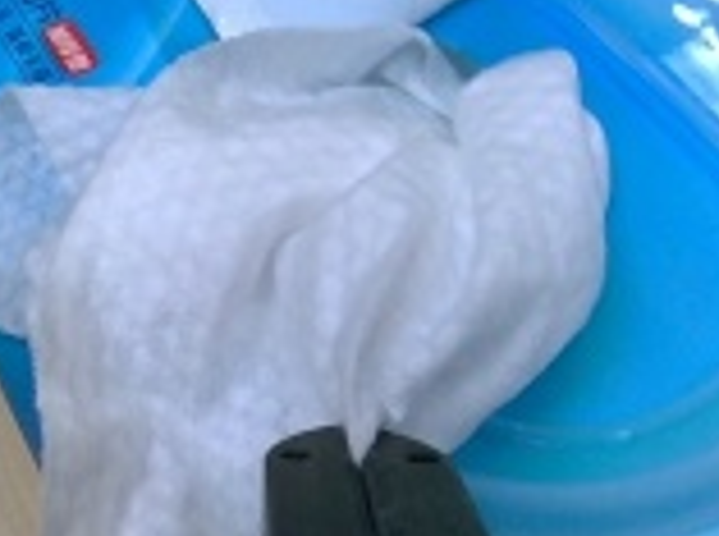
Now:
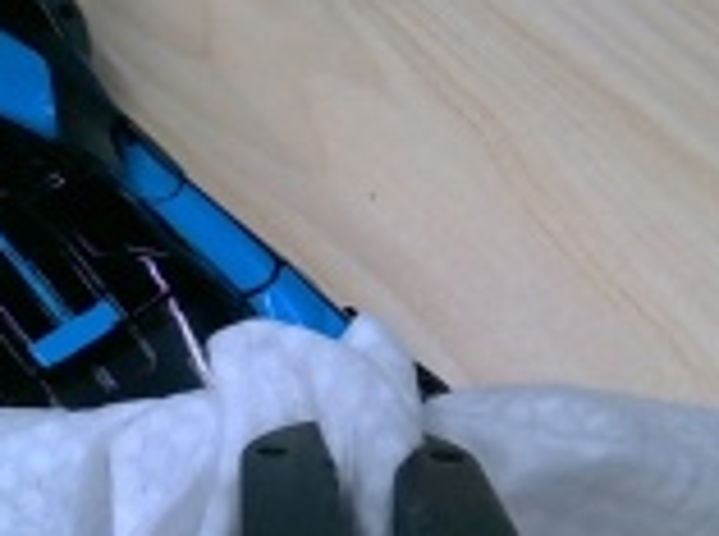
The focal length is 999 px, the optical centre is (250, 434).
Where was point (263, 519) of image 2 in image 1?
on the gripper
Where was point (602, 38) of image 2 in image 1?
out of view
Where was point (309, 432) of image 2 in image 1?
moved
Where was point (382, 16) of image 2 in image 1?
out of view
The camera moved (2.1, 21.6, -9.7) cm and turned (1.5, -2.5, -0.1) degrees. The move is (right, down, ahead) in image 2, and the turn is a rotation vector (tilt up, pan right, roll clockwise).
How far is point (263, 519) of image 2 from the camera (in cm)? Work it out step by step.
In image 1: it moves with the camera, so can't triangulate
Depth: about 8.2 cm
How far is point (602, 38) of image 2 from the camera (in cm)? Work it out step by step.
In image 1: out of view, so can't triangulate
Depth: about 19.0 cm
